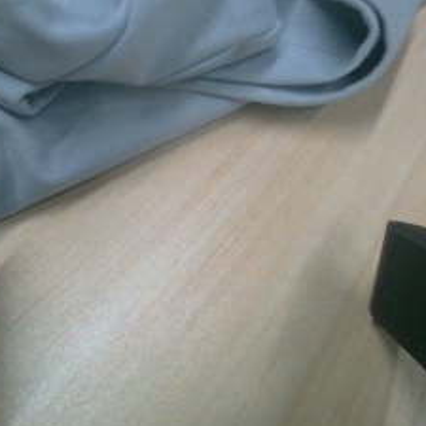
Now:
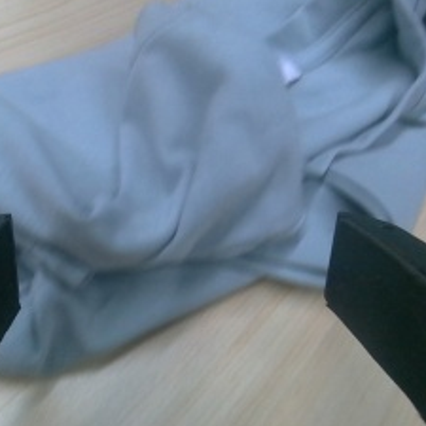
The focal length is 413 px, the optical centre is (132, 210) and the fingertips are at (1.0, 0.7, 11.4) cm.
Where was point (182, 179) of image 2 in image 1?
out of view
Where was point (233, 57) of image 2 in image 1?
out of view
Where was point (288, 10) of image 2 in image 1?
out of view
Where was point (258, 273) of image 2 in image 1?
[235, 101]
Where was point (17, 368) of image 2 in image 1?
out of view
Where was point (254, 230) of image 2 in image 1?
[224, 31]
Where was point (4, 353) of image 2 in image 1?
out of view
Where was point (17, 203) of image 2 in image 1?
out of view
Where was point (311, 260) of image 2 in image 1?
[292, 76]
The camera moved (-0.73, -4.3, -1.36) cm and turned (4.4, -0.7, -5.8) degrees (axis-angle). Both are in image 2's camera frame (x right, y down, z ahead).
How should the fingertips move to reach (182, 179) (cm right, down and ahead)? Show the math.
Same point in image 1: out of view, so can't triangulate
Depth ≈ 10.3 cm
Right of the camera = (x - centre x) · depth / focal length = (182 - 132) · 10.3 / 413 = 1.2 cm
Down from the camera = (y - centre y) · depth / focal length = (179 - 210) · 10.3 / 413 = -0.8 cm
From the fingertips = (right, down, depth) - fingertips = (1.2, -0.8, 10.3) - (1.0, 0.7, 11.4) = (0.2, -1.5, -1.1) cm
Between the fingers? maybe
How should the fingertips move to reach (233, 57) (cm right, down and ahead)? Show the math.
Same point in image 1: out of view, so can't triangulate
Depth ≈ 10.7 cm
Right of the camera = (x - centre x) · depth / focal length = (233 - 132) · 10.7 / 413 = 2.6 cm
Down from the camera = (y - centre y) · depth / focal length = (57 - 210) · 10.7 / 413 = -4.0 cm
From the fingertips = (right, down, depth) - fingertips = (2.6, -4.0, 10.7) - (1.0, 0.7, 11.4) = (1.6, -4.7, -0.7) cm
Between the fingers? no
